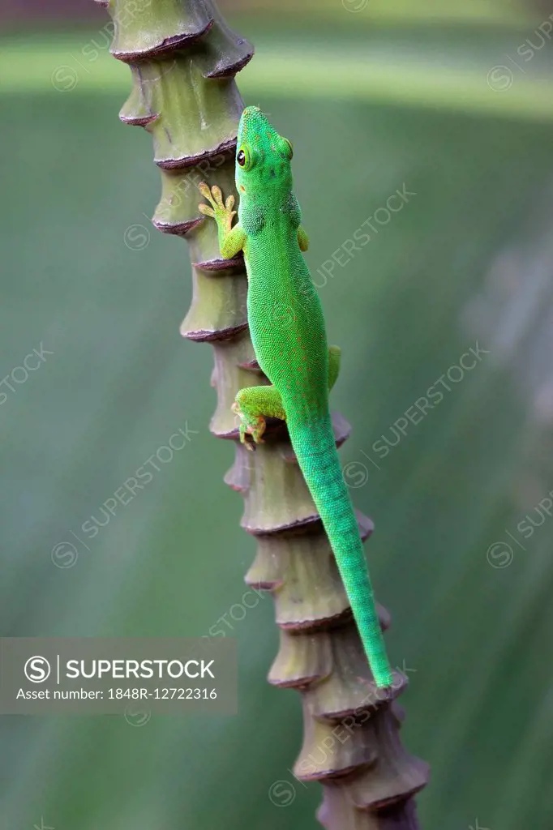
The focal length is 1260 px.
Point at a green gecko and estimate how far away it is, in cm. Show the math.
Position in the image: (289, 351)
Edge pixels: (244, 110), (377, 683)
Size in pixels = √((377 - 244)² + (683 - 110)²) = 588 px
Actual size ≈ 14.0 cm
Depth = focal length · actual size / size in pixels = 1260 · 14.0 / 588 = 30.0 cm
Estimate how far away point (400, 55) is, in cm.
39.9
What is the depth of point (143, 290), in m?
0.398
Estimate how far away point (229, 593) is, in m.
0.399
